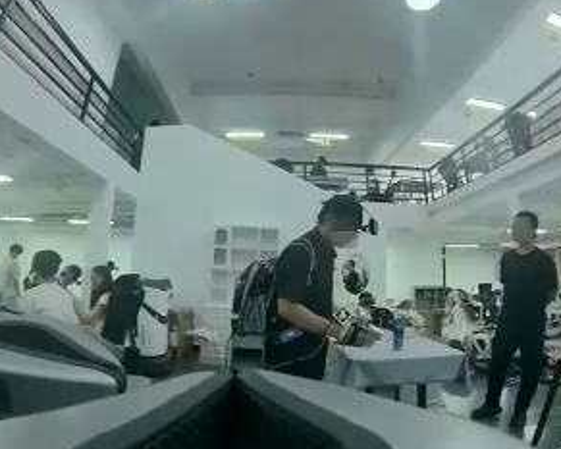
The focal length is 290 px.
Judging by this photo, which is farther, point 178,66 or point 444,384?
point 178,66

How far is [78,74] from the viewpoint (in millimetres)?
2897

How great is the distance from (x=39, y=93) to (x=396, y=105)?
7.709 metres

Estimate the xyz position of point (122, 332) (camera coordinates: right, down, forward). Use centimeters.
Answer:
(-150.5, 106.8, 246.5)

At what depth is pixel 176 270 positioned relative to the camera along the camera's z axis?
424.9cm

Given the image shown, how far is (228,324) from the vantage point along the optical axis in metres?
4.000

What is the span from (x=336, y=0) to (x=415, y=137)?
16.767 ft

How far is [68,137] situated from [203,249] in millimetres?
2472

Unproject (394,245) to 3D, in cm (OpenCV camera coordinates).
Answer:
(306.2, 56.5, 775.5)

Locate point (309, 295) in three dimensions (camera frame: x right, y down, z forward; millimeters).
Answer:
(154, 369, 1502)

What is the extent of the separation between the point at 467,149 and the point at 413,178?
1456mm

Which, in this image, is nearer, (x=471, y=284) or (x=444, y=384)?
(x=444, y=384)

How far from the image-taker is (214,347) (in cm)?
377.4

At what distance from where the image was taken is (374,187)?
267.36 inches

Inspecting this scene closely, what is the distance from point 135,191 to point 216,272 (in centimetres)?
190.8

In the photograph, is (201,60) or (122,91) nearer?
(122,91)

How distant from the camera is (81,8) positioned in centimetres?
286.3

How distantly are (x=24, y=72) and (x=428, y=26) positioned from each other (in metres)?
6.527

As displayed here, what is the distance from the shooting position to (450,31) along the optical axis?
4.843 metres

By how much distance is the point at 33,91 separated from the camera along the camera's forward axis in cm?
215.1

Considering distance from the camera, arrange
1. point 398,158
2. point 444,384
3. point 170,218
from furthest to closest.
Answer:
point 398,158, point 170,218, point 444,384

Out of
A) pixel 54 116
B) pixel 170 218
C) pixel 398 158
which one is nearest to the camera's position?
pixel 54 116

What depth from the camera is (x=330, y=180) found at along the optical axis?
6.679m
